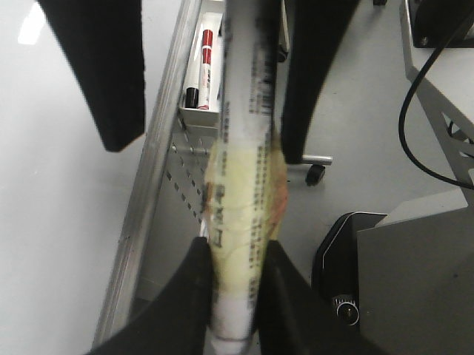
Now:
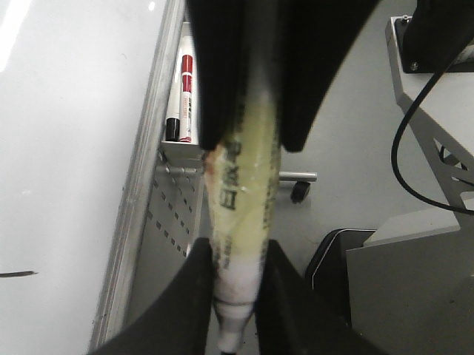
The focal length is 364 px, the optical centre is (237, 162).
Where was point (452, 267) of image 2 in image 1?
[458, 243]
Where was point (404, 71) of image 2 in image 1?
[415, 45]
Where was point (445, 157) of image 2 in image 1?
[454, 132]
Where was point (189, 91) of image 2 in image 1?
[209, 63]
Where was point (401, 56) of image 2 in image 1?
[413, 32]
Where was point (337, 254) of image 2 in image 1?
[348, 234]
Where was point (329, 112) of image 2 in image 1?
[348, 97]
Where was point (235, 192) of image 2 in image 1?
moved
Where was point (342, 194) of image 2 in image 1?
[357, 178]
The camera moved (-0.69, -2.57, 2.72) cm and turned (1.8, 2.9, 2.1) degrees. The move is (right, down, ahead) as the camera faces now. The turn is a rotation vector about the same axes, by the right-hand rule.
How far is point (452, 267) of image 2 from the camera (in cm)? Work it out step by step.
In image 1: (458, 243)
Lens distortion: small
With the camera's turn undone = (458, 243) rotated by (-1.8, -2.9, -2.1) degrees = (438, 245)
Parallax in y = 245 - 267 = -22 px
Pixels from centre = 245 - 162 = 83 px
Depth = (focal length * move down - pixels from centre * move ahead) / parallax = (364 * (-2.57) - 83 * 2.72) / (-22) = (-935.48 - 225.76) / (-22) = -1161.24 / (-22) = 52.8 cm
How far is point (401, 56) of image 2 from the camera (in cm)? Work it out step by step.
In image 1: (413, 32)
Lens distortion: small
With the camera's turn undone = (413, 32) rotated by (-1.8, -2.9, -2.1) degrees = (385, 42)
Parallax in x = 385 - 401 = -16 px
Pixels from centre = 385 - 237 = 148 px
Depth = (focal length * move right - pixels from centre * move ahead) / parallax = (364 * (-0.69) - 148 * 2.72) / (-16) = (-251.16 - 402.56) / (-16) = -653.72 / (-16) = 40.9 cm
